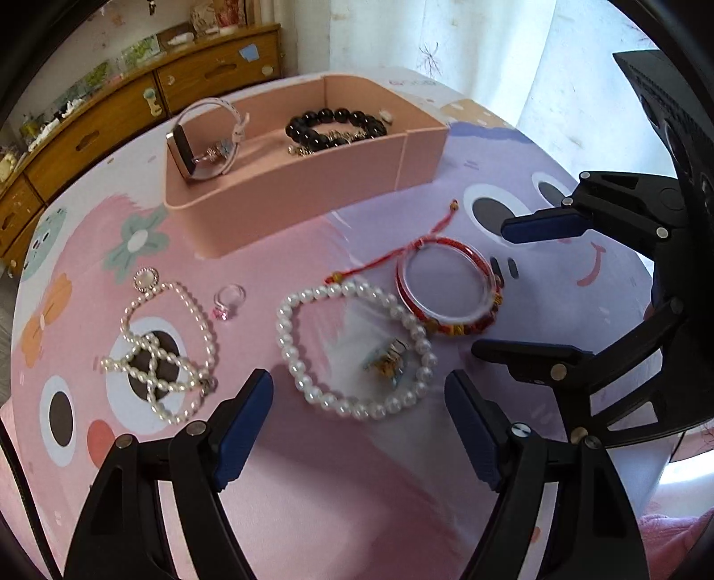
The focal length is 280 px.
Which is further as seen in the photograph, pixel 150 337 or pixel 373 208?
pixel 373 208

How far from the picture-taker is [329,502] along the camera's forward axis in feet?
0.321

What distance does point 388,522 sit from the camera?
0.094 meters

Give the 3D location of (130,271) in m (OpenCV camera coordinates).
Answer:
(-0.157, -0.021, 0.144)

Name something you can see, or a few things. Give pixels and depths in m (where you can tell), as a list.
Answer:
- pearl necklace [165, 353]
- black bead bracelet [335, 126]
- watch [200, 143]: 0.179 m
- pearl bracelet [351, 353]
- cartoon-print table [312, 512]: 0.095 m
- pink tray [312, 196]: 0.149 m

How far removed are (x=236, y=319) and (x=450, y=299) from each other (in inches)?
4.50

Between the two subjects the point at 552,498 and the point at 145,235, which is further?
the point at 145,235

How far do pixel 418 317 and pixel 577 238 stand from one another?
180 millimetres

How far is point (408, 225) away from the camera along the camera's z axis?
0.545 ft

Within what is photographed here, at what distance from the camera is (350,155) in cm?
13.5

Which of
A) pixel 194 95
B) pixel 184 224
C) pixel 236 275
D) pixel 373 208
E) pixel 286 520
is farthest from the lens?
pixel 194 95

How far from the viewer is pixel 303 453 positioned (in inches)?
4.23

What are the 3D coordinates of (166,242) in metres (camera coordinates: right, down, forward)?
(-0.131, -0.042, 0.155)

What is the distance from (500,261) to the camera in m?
0.159

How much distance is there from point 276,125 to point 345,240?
150mm

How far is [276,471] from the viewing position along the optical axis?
10.3 centimetres

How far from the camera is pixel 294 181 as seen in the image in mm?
133

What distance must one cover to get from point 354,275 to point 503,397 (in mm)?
104
